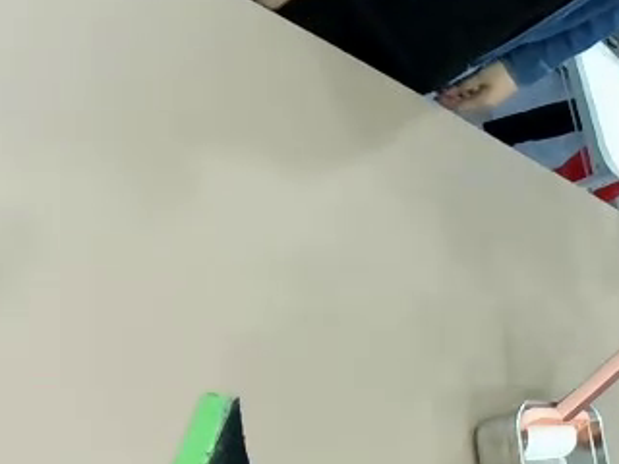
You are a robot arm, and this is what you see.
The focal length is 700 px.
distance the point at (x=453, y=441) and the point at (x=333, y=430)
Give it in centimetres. Approx. 14.9 centimetres.
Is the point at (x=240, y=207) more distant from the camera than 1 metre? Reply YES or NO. NO.
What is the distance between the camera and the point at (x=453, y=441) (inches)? Approx. 23.6 inches.
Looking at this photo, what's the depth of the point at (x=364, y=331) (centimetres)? Approx. 56.8 centimetres.
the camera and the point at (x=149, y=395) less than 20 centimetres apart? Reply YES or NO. NO.
